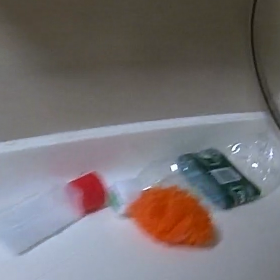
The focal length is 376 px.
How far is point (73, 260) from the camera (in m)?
0.307
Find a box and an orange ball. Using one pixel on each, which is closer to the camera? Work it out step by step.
Box: at (29, 219), depth ≈ 34.9 cm
Orange ball: at (174, 219), depth ≈ 31.3 cm
Compare the depths: 31.3 < 34.9
Answer: orange ball
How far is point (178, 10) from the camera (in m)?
0.364
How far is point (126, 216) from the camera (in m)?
0.363
